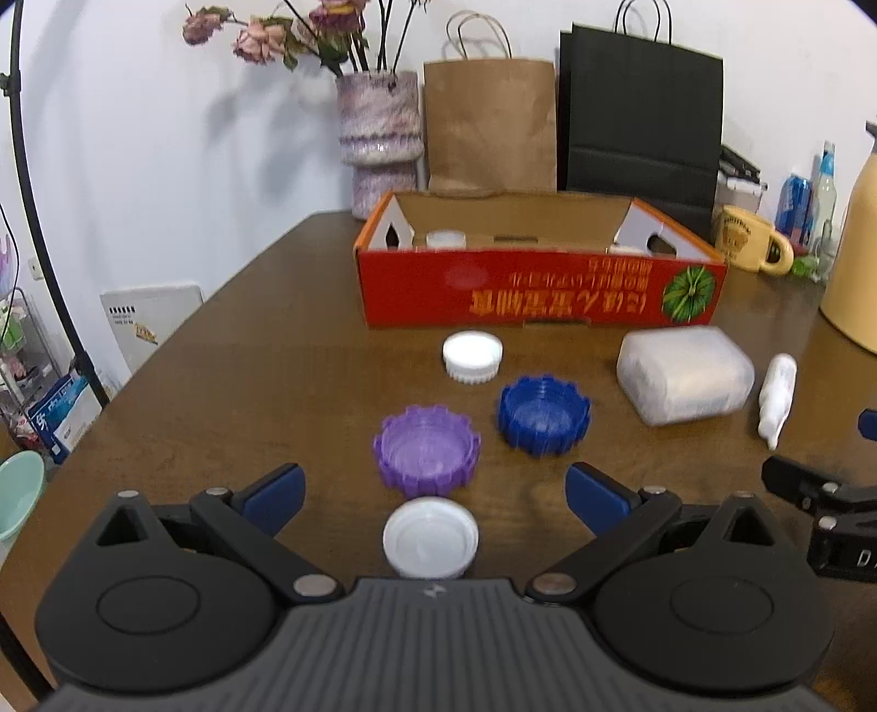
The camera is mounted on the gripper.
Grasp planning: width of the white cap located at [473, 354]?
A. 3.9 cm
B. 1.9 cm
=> A
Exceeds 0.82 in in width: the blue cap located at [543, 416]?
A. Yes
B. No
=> A
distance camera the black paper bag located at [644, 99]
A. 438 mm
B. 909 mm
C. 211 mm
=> A
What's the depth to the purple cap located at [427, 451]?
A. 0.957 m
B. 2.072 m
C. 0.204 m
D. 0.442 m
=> C
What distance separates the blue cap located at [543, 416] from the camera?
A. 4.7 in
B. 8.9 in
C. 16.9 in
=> B
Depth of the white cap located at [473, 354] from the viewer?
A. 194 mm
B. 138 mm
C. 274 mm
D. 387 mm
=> C
